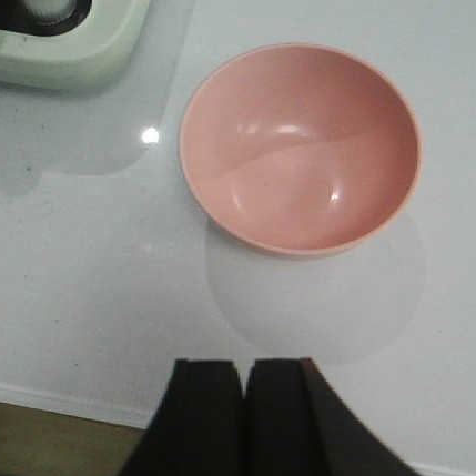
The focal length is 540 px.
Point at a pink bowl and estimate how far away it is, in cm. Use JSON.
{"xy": [300, 144], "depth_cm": 35.9}
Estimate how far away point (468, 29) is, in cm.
41.0
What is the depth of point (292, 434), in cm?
8.6
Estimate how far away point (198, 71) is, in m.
0.392
